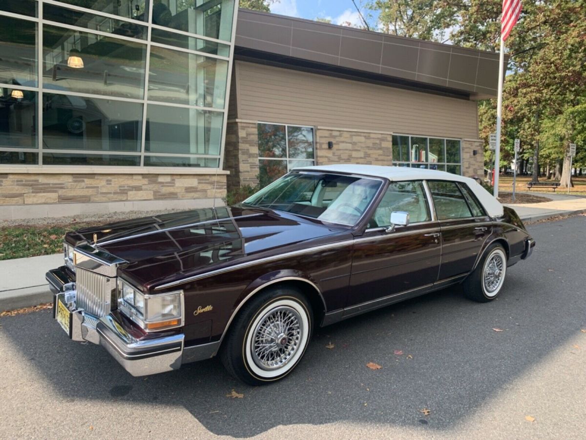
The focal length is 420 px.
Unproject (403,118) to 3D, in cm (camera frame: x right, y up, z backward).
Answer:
(449, 413, -1686)

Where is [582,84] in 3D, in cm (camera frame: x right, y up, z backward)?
(1459, 680, -2091)

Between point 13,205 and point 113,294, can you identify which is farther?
point 13,205

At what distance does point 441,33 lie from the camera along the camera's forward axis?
29625 millimetres

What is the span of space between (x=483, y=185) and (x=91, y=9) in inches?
635

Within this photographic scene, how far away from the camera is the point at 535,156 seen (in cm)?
3312

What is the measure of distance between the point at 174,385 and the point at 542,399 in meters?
2.66

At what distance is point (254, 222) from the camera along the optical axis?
3711 mm

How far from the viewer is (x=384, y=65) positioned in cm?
1502

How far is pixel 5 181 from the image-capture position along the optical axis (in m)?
8.59

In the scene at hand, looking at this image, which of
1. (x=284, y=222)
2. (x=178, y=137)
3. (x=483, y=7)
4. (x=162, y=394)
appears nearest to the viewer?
(x=162, y=394)

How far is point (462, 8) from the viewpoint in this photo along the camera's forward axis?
2566 centimetres

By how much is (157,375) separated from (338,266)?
1.64 meters

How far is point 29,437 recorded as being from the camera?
8.03ft

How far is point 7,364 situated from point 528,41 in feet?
96.1

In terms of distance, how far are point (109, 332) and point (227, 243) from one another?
3.26 feet

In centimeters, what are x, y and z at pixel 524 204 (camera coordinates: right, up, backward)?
(939, 64, -1683)

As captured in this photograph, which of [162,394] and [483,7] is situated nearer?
[162,394]

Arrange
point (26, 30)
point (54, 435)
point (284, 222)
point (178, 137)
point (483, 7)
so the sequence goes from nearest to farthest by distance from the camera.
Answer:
point (54, 435) → point (284, 222) → point (26, 30) → point (178, 137) → point (483, 7)

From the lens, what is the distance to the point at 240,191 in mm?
12062

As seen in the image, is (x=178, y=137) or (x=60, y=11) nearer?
(x=60, y=11)

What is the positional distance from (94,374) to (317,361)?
1736 millimetres

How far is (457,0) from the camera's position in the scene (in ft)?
83.6
